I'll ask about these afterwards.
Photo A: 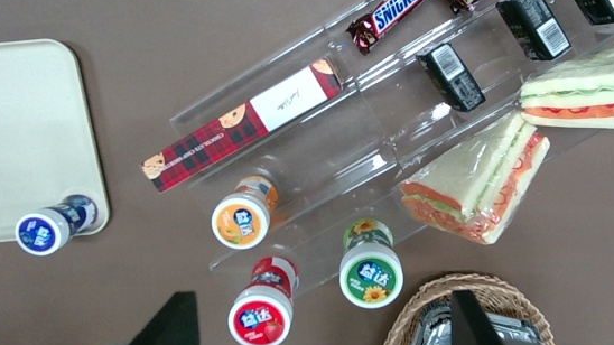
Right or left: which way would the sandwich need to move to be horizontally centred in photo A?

left

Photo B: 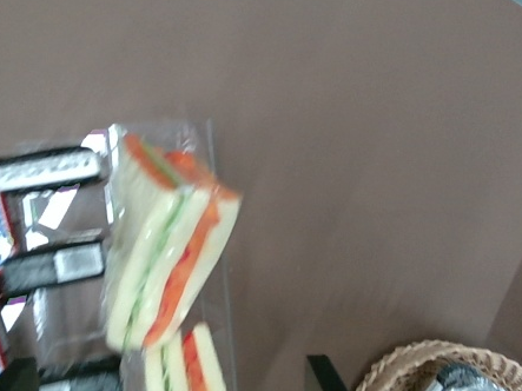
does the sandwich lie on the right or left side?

left

